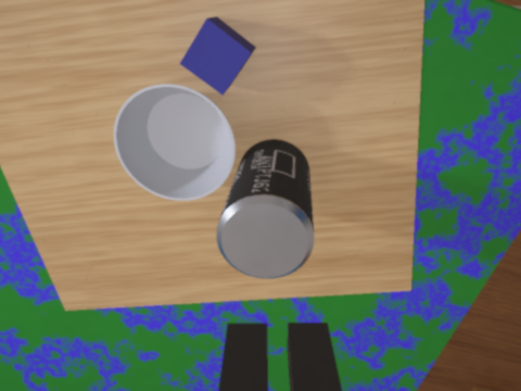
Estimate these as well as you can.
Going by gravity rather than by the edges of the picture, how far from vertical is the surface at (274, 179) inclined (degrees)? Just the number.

0

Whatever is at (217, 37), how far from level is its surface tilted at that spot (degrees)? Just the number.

1

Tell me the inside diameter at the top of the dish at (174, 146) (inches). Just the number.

3.7

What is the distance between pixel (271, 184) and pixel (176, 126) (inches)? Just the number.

5.2

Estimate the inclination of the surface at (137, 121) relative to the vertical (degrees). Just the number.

21

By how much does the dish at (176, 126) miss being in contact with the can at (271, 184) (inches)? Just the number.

0.2

